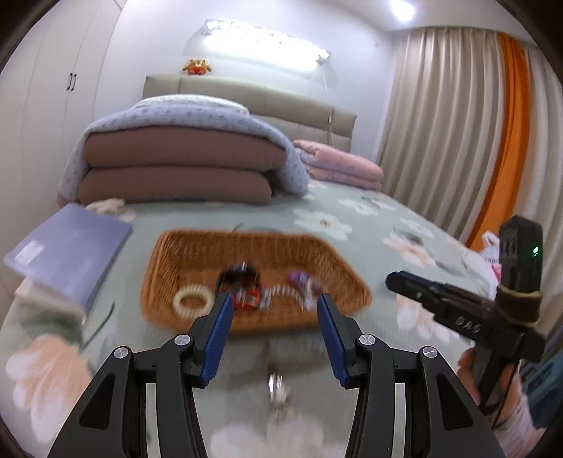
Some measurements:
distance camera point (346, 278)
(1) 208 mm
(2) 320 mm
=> 2
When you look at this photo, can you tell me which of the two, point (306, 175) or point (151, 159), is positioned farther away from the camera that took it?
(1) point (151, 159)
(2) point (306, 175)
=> 2
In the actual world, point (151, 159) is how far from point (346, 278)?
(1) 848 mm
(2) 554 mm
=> 2
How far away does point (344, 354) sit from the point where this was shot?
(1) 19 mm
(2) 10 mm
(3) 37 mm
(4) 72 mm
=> 4
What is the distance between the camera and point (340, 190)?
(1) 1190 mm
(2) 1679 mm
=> 1
